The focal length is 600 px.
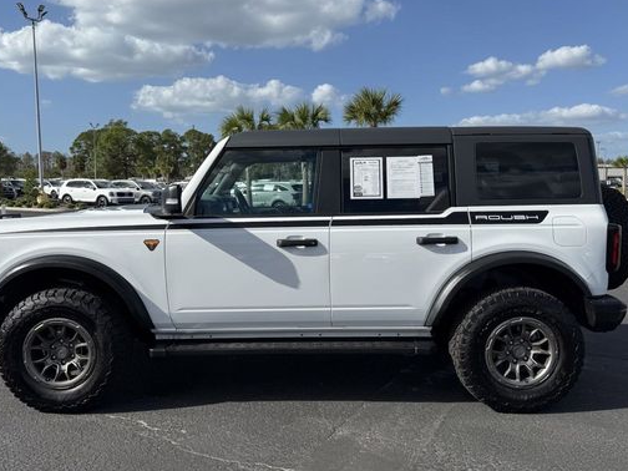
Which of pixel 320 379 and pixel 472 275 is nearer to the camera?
pixel 472 275

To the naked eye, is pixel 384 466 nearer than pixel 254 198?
Yes

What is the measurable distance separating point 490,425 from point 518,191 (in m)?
1.60

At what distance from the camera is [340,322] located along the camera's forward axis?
4.20 metres

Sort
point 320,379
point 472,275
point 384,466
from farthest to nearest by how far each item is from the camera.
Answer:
1. point 320,379
2. point 472,275
3. point 384,466

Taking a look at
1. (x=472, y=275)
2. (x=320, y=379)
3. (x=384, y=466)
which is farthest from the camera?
(x=320, y=379)

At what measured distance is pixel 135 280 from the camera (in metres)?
4.12

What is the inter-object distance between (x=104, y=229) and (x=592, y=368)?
13.5 feet

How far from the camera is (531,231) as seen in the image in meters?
4.10

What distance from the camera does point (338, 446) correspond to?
3648 mm

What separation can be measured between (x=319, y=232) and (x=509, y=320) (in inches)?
55.9

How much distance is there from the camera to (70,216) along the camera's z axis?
4.47 m

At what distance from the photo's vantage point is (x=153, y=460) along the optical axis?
11.4 ft

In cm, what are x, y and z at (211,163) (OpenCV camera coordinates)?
(-73, -51, 420)

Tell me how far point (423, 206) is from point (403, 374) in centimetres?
159

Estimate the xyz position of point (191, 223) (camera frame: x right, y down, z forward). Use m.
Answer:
(-0.85, -0.08, 4.12)

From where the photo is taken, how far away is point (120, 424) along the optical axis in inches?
157

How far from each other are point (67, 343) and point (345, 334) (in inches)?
77.0

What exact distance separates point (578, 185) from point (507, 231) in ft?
1.98

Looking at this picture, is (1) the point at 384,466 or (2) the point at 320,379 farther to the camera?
(2) the point at 320,379

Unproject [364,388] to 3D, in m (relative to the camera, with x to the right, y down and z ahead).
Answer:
(0.39, 1.19, 4.66)

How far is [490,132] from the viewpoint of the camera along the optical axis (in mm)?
4232

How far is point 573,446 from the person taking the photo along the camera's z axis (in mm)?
3659
